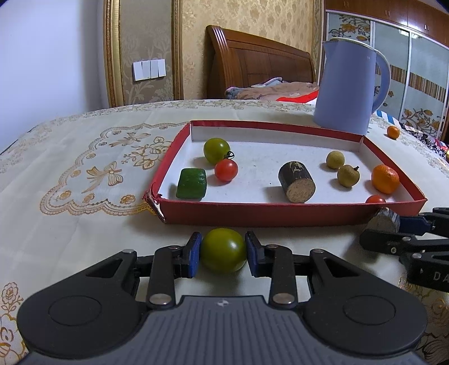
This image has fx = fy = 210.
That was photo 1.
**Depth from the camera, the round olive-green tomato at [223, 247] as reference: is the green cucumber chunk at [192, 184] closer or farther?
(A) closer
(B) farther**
B

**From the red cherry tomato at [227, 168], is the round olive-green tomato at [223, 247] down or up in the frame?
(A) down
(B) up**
A

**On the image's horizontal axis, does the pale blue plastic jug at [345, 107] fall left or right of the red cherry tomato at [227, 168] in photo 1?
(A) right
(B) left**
A

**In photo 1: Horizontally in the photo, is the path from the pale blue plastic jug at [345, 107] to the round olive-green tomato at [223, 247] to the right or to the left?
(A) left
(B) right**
A

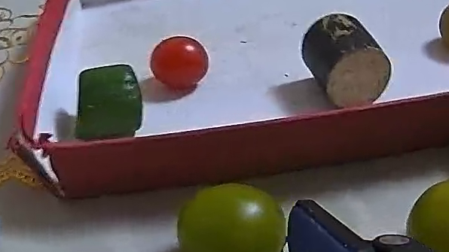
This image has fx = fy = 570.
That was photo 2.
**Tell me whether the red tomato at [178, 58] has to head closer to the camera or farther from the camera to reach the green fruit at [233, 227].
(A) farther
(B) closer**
B

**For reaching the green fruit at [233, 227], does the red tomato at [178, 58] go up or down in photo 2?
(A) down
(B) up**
A

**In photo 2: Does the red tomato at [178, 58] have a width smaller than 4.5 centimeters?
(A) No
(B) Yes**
B

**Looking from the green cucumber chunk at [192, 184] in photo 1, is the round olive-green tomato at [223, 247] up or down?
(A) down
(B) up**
A

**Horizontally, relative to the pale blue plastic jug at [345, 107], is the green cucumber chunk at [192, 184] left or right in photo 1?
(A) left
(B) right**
A

